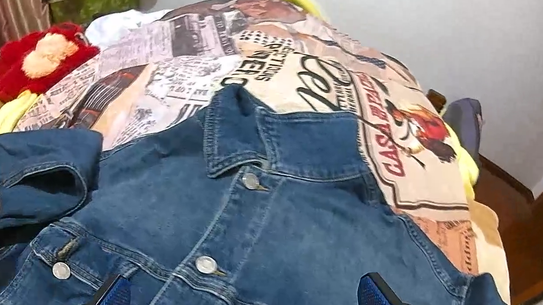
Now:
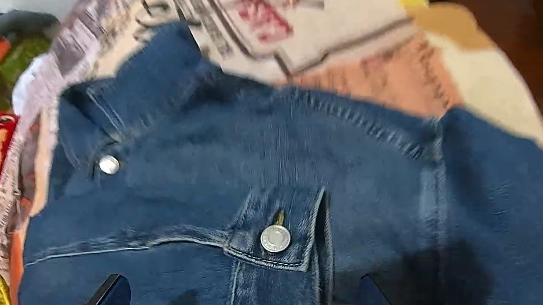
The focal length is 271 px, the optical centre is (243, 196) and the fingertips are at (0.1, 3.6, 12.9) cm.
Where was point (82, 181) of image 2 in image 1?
[201, 171]
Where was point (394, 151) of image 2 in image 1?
[441, 284]
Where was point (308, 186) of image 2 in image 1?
[395, 281]
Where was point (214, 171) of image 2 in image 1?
[346, 243]
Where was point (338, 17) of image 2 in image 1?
[431, 181]
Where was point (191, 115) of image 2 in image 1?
[338, 193]
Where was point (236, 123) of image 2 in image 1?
[369, 219]
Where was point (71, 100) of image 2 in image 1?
[238, 101]
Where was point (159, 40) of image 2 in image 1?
[342, 123]
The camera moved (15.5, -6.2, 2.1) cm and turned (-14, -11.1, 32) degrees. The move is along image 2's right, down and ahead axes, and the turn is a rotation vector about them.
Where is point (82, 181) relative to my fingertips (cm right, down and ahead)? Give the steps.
Same point in image 1: (201, 171)
Lens distortion: too large to triangulate
Depth by eye ≈ 25.6 cm
Right of the camera ≈ -17.4 cm
Down from the camera ≈ -1.6 cm
From the fingertips = (right, down, depth) - fingertips = (-17.4, -1.6, 25.6) - (0.1, 3.6, 12.9) = (-17.5, -5.2, 12.7) cm
Between the fingers? no
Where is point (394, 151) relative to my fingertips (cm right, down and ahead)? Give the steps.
Same point in image 1: (441, 284)
Lens distortion: too large to triangulate
Depth by eye ≈ 15.3 cm
Right of the camera ≈ 9.7 cm
Down from the camera ≈ -2.9 cm
From the fingertips = (right, down, depth) - fingertips = (9.7, -2.9, 15.3) - (0.1, 3.6, 12.9) = (9.6, -6.5, 2.4) cm
Between the fingers? no
